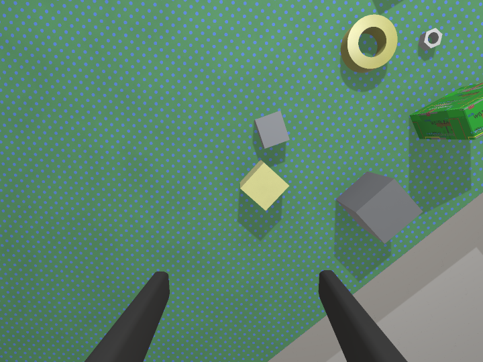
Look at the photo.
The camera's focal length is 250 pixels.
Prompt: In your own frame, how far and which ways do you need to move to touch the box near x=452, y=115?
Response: Right: 21.4cm / up: 8.5cm / forward: 16.1cm.

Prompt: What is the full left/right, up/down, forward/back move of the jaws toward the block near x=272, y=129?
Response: Right: 3.4cm / up: 7.2cm / forward: 19.8cm.

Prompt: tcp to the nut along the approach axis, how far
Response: 22.1cm.

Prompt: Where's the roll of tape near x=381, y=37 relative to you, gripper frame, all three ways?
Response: Right: 16.0cm / up: 17.7cm / forward: 21.3cm.

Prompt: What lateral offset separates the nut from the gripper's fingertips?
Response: Right: 22.7cm.

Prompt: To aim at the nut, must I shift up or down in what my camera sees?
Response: Up.

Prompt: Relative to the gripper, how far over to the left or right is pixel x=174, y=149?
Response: Left: 8.8cm.

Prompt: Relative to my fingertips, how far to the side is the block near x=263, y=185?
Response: Right: 2.3cm.

